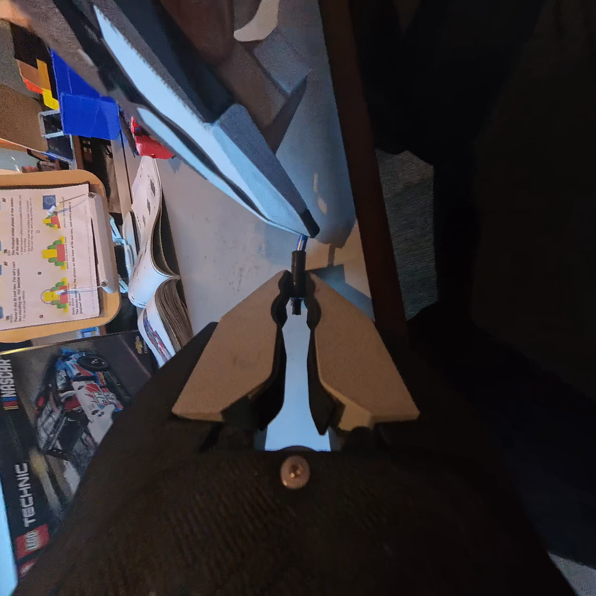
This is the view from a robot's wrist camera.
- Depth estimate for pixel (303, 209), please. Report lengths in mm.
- 118 millimetres.
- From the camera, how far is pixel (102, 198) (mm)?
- 539 millimetres.
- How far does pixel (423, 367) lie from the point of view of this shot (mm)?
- 77 millimetres.
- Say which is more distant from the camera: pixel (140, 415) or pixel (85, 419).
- Pixel (85, 419).
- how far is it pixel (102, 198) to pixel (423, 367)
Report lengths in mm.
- 693 millimetres.
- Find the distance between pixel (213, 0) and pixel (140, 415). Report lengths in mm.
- 130 millimetres.
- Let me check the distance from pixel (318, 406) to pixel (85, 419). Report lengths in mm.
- 680 millimetres.
